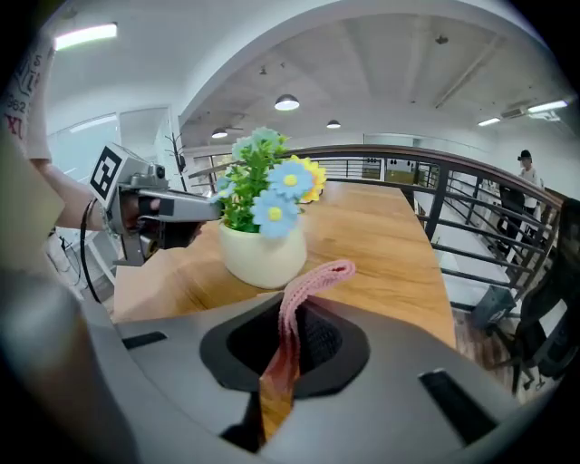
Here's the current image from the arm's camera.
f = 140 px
How far from the camera would you say the spot at pixel (333, 243) is, in mm? Number only.
251
Is the separation between the spot at pixel (255, 147) and the camera under 300 mm?
yes
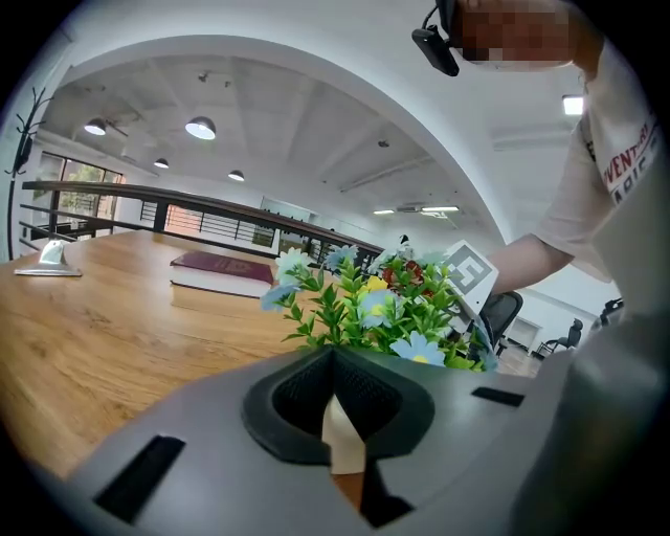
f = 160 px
How far from the camera would you say the dark red book near (222, 271) is, in mm? Number only.
298
Is the separation between the spot at pixel (371, 248) and the camera under 500 mm?
no
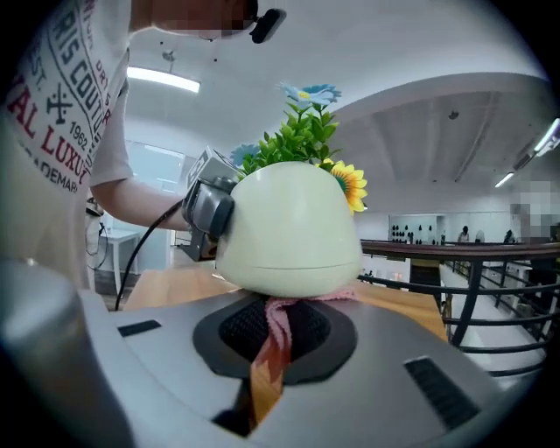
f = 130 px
How far from the camera would you say the spot at pixel (233, 173) is, in mm? Number only.
171
Is the separation between the spot at pixel (185, 140) and the camera under 4000 mm?
yes
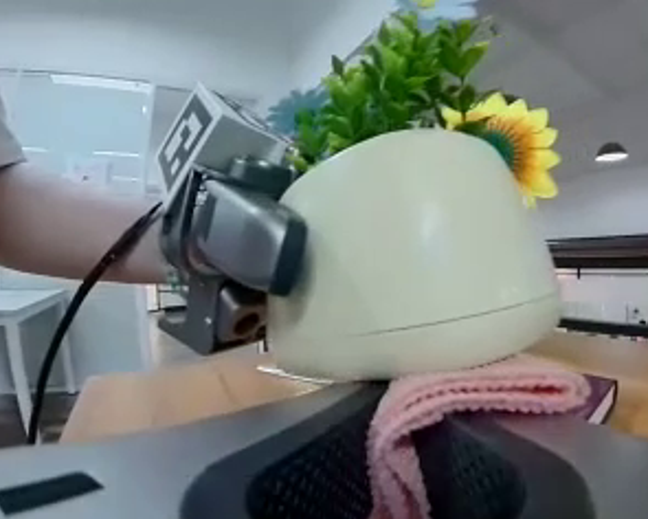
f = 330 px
How far from the camera would you say the pink cloth near (394, 495) is, in mm? Number only.
88
Is the separation between the spot at pixel (556, 247) and the camera under 300 mm?
no
